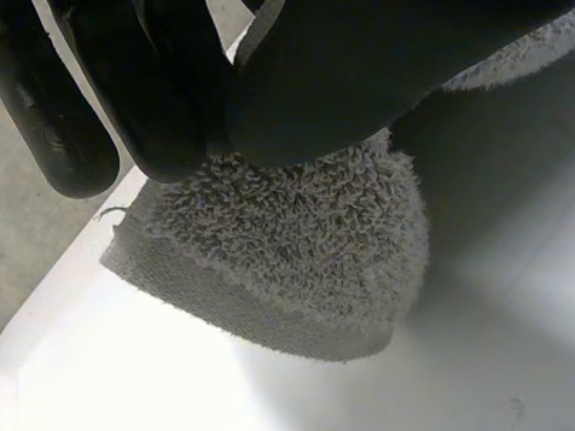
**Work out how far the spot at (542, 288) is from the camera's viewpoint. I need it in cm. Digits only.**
20.0

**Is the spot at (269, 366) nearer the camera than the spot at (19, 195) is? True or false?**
true

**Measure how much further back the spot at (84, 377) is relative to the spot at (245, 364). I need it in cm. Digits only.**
12.3

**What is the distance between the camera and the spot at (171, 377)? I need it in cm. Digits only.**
32.7

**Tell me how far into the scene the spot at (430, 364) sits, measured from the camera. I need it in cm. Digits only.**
21.2

